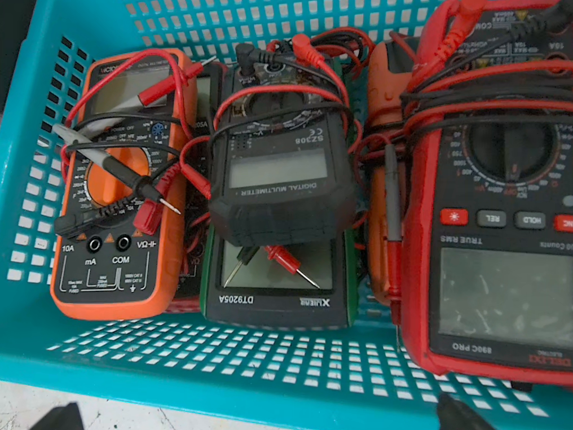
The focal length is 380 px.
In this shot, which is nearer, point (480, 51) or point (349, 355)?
point (480, 51)

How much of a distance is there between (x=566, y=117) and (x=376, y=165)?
0.103 metres

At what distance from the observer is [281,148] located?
185mm

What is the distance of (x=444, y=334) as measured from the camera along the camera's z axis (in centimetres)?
18.2

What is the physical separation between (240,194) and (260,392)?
3.29 inches

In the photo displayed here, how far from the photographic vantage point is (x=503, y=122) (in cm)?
17.8

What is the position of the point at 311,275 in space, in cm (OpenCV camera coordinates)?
(1.3, 3.0, 20.9)

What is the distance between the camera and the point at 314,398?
16.9cm

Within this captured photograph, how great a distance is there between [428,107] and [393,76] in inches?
2.97

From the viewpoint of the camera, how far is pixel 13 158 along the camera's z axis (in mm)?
224

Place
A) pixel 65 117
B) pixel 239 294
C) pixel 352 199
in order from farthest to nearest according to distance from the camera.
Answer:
pixel 65 117, pixel 239 294, pixel 352 199

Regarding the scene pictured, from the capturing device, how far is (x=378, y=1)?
26.4 cm

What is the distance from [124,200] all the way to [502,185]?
197 mm

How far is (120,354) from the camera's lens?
204mm

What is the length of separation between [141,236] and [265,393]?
0.354 ft

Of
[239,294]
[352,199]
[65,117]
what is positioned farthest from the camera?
[65,117]

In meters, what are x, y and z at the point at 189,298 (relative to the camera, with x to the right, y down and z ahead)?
(-0.067, 0.053, 0.253)

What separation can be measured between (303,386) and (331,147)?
105 millimetres

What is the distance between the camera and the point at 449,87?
19.1cm

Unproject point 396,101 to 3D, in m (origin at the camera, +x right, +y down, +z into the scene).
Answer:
(0.070, -0.069, 0.253)

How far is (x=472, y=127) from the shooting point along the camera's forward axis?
0.189 metres

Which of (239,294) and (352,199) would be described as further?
(239,294)
